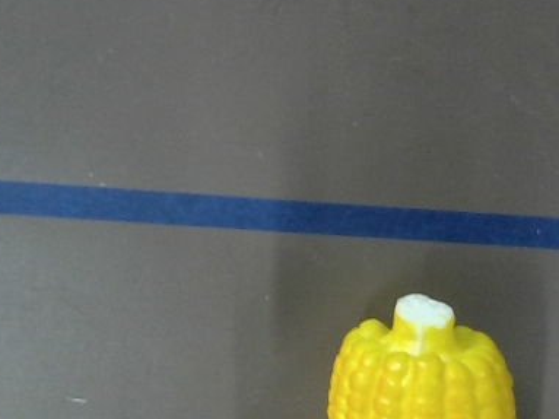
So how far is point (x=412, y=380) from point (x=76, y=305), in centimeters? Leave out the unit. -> 10.2
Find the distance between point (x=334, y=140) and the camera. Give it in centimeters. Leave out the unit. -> 20.3
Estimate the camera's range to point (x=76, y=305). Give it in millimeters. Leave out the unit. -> 204
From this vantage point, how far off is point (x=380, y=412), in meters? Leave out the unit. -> 0.171
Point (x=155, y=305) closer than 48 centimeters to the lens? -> yes
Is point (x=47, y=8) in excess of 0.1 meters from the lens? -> yes
